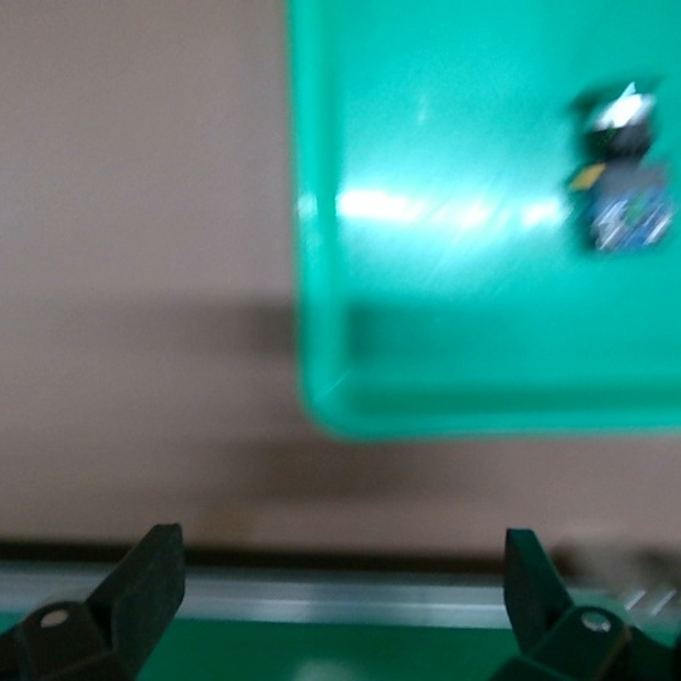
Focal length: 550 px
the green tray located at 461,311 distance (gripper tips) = 6.2 in.
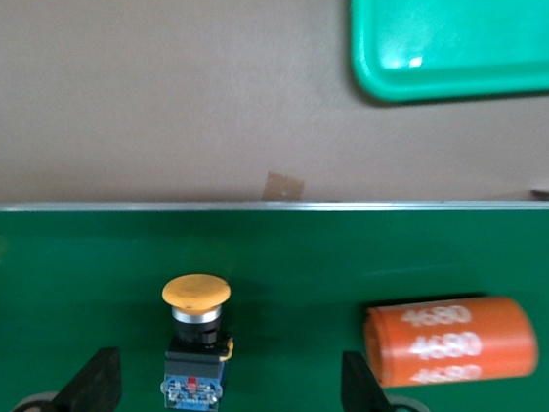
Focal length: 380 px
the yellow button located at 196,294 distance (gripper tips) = 2.3 in.
